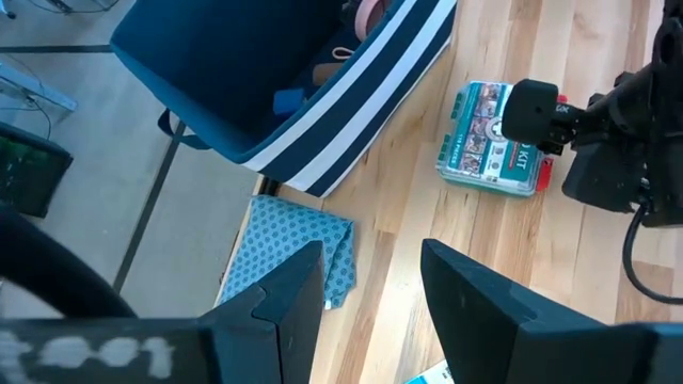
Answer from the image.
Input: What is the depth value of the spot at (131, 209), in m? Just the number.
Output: 1.966
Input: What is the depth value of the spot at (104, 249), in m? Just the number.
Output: 1.944
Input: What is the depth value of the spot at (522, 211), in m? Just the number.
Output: 0.450
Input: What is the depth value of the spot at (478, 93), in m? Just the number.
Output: 0.471
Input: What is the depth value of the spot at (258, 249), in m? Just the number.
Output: 0.519
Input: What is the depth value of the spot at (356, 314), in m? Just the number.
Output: 0.486
